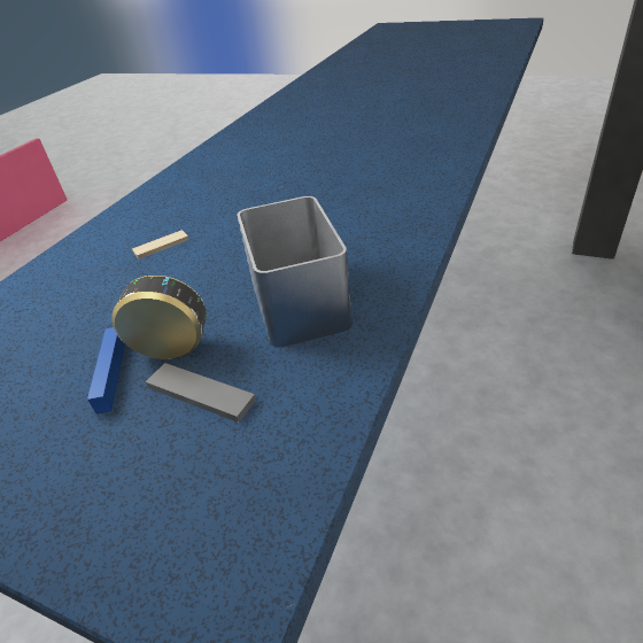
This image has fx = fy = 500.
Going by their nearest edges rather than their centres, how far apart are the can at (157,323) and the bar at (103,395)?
13 millimetres

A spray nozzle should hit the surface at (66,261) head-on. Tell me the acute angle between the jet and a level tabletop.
90 deg

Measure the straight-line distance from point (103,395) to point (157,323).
80 millimetres

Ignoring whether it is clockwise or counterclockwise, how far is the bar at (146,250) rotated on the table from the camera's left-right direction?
34 deg

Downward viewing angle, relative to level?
39 deg

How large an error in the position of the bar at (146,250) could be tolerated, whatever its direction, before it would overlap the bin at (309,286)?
152 millimetres

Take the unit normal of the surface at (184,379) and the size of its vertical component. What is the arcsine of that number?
90 deg

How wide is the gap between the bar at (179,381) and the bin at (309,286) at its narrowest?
68 millimetres

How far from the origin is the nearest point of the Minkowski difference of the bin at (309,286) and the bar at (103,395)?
148 millimetres

